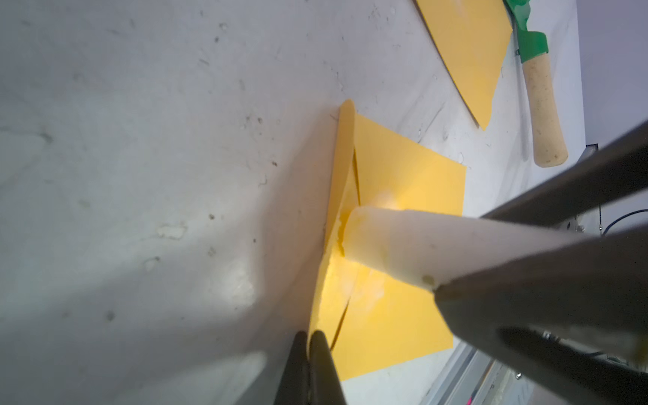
Q: Give the depth of the white plastic cylindrical glue stick at (397, 246) relative to the camera.
[a] 9 centimetres
[b] 18 centimetres
A: a
Q: From the camera's viewpoint, is point (471, 30) closer in than point (246, 268)?
[a] No
[b] Yes
A: a
Q: quick q: point (82, 218) farther from cam than point (253, 379)?
[a] Yes
[b] No
A: b
Q: Estimate the camera's range to point (141, 36).
[a] 4 centimetres
[b] 7 centimetres
A: b
Q: Are the camera and point (405, 367) separated by more than 30 centimetres?
[a] Yes
[b] No
A: b
